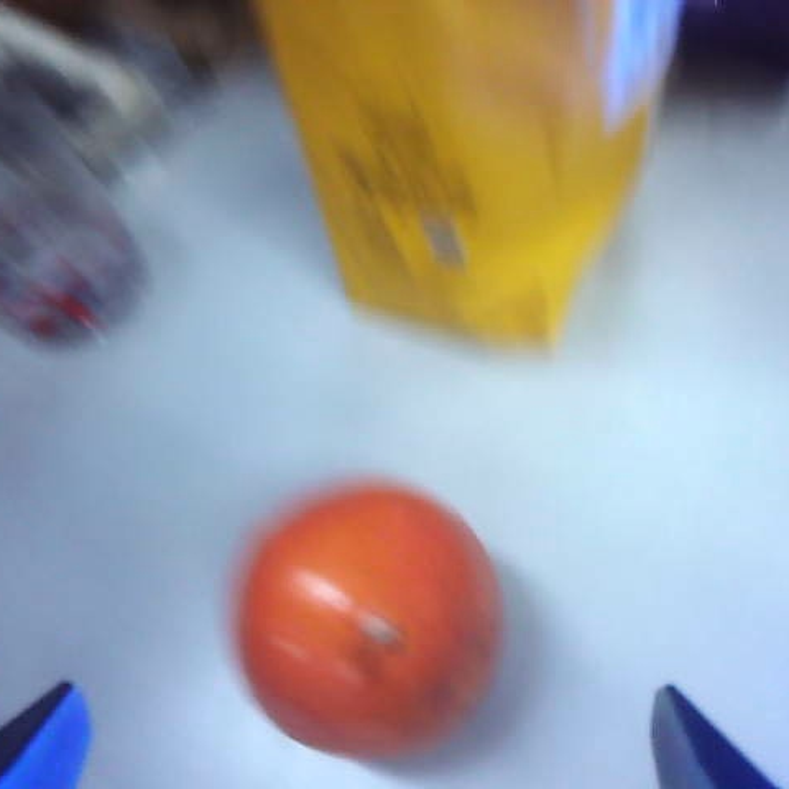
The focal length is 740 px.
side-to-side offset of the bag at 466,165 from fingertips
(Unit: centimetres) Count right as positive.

+1.6

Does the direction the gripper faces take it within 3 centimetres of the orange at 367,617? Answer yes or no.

No

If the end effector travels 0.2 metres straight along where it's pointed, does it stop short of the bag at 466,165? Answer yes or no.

No

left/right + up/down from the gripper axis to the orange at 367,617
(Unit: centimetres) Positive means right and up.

(-0.9, -5.7)

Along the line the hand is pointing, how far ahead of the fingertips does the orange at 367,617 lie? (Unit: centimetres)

6.9

